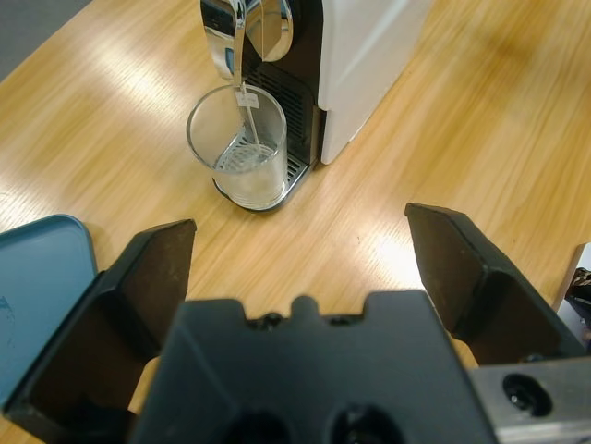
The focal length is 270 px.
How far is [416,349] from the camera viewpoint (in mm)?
48

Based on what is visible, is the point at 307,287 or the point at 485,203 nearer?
the point at 307,287

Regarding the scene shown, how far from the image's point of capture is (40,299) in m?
0.270

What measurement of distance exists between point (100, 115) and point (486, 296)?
418mm

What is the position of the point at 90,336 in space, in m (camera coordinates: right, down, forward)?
(-0.051, 0.024, 0.066)

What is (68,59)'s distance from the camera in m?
0.346

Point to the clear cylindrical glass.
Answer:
(237, 144)

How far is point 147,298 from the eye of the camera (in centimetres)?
8.3

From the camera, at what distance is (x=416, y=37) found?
0.944 feet

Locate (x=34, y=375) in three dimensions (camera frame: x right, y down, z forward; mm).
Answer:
(-52, 27, 52)

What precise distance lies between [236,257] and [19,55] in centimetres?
194.3

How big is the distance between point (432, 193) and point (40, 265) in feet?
1.384

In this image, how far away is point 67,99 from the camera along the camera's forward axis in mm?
331

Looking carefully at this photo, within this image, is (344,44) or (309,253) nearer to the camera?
(344,44)

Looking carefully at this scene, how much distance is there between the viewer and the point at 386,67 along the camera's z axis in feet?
0.854

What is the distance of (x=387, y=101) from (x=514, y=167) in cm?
16.5

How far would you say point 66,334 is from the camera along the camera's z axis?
0.060 metres

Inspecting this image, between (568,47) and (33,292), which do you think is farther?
(568,47)
